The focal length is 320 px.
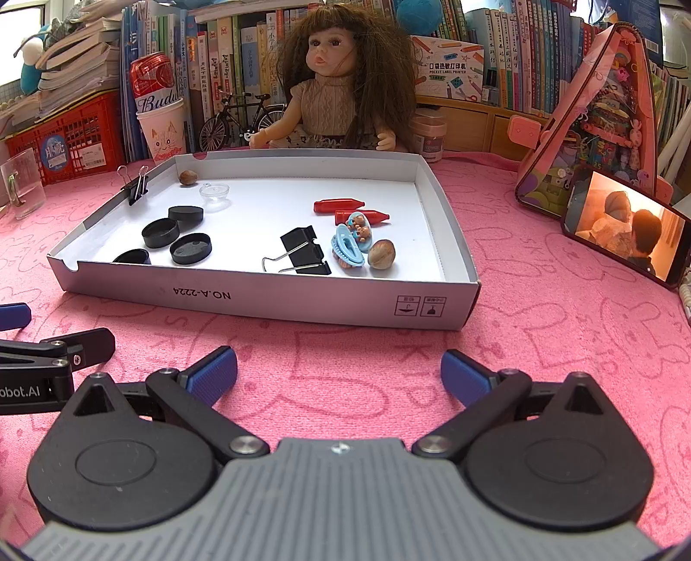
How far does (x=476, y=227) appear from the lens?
28.0cm

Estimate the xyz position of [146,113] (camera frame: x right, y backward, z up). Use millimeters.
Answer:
(-285, -363, 236)

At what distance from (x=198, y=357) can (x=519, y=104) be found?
561mm

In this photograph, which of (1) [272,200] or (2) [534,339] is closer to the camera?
(2) [534,339]

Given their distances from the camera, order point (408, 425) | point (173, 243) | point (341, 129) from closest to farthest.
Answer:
point (408, 425) < point (173, 243) < point (341, 129)

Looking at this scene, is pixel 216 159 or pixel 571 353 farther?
pixel 216 159

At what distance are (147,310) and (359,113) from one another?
1.047 feet

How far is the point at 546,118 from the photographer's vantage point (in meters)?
0.44

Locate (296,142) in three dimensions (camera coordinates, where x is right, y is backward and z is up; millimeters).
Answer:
(-63, -413, 183)

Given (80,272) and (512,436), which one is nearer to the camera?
(512,436)

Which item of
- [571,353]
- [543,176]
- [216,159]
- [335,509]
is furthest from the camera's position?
[216,159]

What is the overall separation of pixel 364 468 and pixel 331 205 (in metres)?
0.25

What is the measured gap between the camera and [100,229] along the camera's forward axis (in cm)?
23.2

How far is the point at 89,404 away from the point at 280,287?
11.3 centimetres

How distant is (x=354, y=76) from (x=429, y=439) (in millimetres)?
397

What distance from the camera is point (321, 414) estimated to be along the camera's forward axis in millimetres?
137

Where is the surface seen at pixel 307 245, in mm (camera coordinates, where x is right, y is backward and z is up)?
(-21, -196, 18)

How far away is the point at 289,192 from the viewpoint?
1.060 feet

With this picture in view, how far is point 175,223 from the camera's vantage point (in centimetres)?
24.7

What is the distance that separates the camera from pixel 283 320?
0.18m

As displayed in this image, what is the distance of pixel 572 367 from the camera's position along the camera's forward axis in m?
0.15

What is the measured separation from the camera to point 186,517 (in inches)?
1.36

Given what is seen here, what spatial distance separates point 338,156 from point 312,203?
0.261 ft
